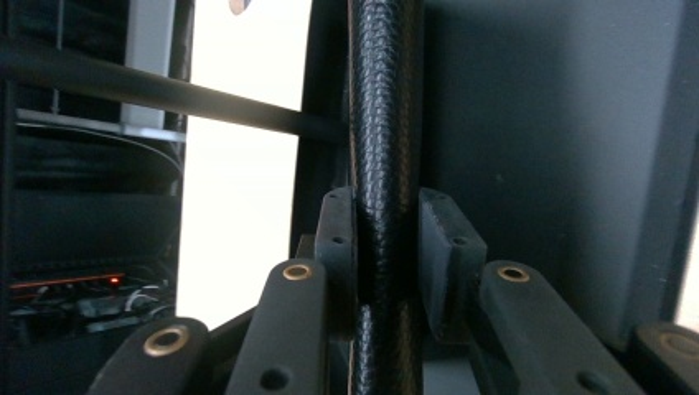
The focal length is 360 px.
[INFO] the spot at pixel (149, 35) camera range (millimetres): 1214
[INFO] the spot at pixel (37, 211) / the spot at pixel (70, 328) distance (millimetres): 407
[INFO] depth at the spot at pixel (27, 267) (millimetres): 1217
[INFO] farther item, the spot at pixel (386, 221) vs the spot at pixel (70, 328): spot at pixel (70, 328)
